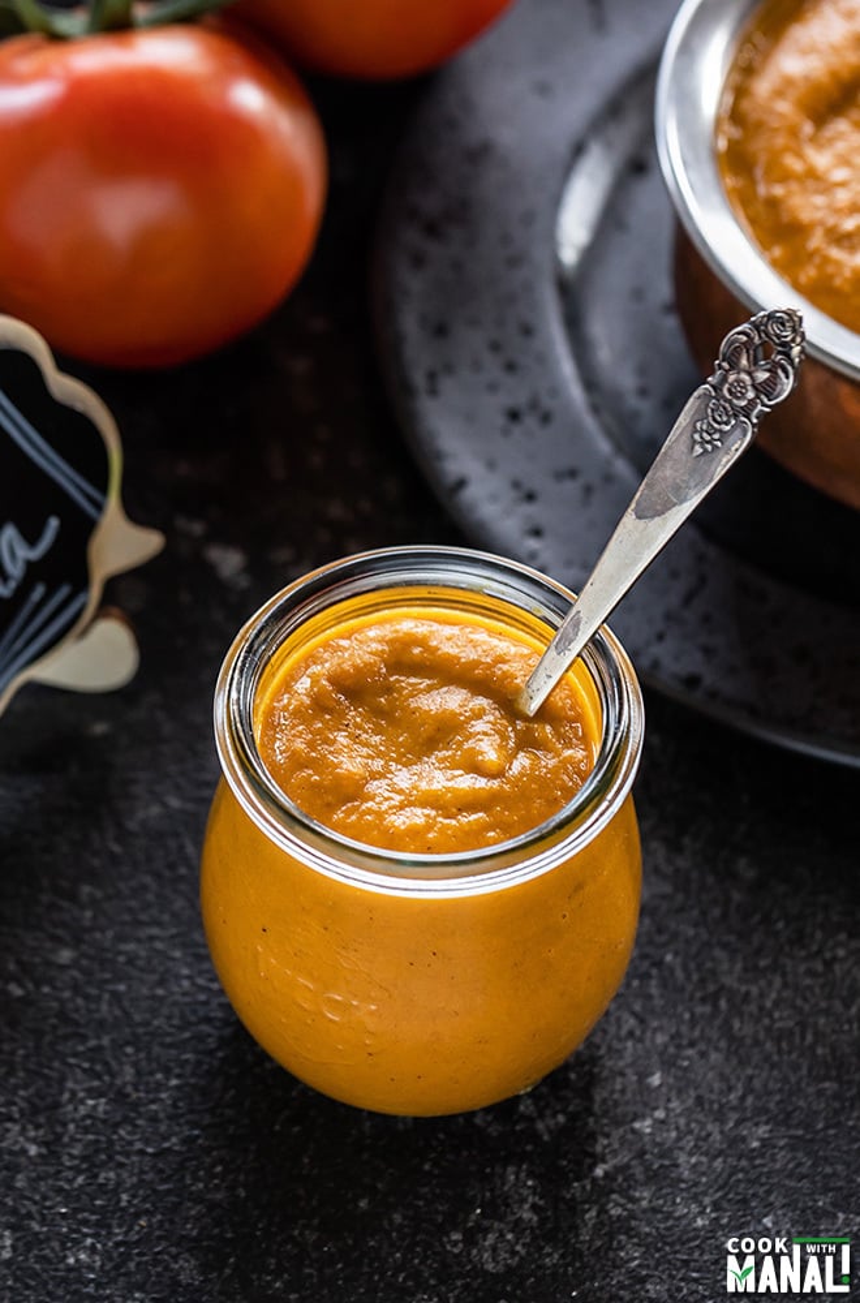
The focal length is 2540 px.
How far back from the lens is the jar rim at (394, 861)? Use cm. Approximately 37.8 centimetres.
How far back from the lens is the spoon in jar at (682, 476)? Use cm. Approximately 39.2 centimetres.
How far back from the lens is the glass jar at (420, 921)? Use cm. Approximately 38.9 centimetres.
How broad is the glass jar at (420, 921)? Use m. Approximately 0.069 metres.
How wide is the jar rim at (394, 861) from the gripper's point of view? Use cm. Approximately 6.6 centimetres.
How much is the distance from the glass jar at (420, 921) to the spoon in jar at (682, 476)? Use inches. Approximately 3.1 inches.
